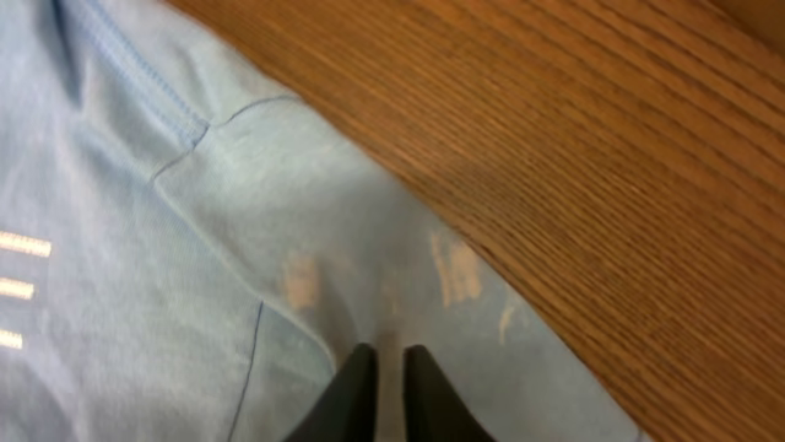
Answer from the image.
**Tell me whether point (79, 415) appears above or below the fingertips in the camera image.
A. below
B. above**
A

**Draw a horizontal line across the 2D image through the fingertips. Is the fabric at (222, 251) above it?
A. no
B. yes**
B

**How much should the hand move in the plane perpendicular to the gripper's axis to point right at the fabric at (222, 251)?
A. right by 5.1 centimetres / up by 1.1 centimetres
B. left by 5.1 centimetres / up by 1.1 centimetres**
B

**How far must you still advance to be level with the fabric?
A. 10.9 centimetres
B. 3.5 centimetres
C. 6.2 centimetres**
B

